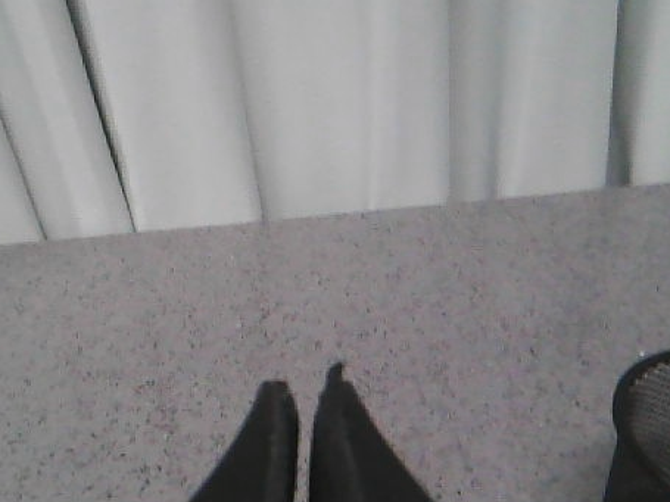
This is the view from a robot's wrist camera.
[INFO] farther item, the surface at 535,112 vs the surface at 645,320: The surface at 535,112.
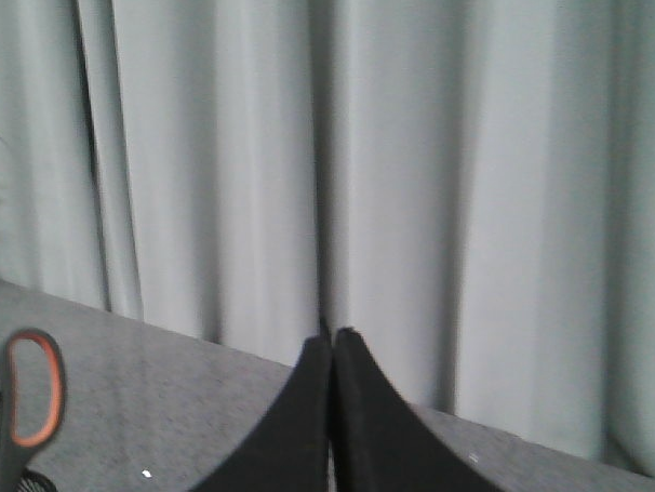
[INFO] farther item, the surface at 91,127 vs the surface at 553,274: The surface at 91,127.
